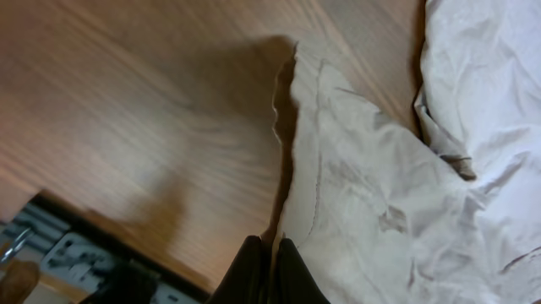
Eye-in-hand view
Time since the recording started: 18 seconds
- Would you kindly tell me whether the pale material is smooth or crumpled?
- Crumpled
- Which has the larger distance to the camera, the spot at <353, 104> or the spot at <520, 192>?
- The spot at <520, 192> is further.
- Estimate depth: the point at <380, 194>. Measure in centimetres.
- Maybe 32.7 centimeters.
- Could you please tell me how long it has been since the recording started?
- It has been 18 seconds since the recording started.
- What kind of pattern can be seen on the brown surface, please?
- Wood grain
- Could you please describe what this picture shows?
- A close view from above shows pale, crumpled fabric on a brown wooden surface, with dark gripper tips at the bottom edge and a blurry dark object in the lower left corner.
